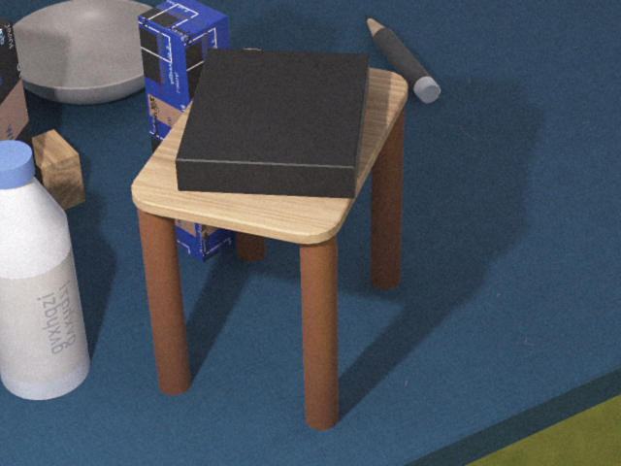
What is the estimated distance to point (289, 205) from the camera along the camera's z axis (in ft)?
2.608

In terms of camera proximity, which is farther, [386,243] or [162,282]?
[386,243]

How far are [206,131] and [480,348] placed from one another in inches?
9.70

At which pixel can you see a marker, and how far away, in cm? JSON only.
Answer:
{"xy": [404, 62], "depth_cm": 117.4}

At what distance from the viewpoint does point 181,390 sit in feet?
2.964

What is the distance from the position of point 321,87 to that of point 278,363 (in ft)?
0.621

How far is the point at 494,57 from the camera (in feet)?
3.964

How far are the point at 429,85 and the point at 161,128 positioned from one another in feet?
0.899

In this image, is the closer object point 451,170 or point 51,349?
point 51,349

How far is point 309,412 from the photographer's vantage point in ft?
2.864

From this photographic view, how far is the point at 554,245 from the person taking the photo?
1013mm

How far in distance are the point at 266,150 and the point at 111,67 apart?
1.436 ft

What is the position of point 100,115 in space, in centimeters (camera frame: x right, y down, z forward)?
(-16.9, -9.5, 115.2)

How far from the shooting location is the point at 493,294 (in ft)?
3.192

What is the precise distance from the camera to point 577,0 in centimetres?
128.0

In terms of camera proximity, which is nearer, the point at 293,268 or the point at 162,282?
the point at 162,282

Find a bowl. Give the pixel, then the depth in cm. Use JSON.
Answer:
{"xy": [81, 50], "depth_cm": 122.1}

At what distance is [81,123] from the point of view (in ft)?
3.750

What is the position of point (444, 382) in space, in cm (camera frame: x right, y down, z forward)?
(8.5, 9.5, 90.9)
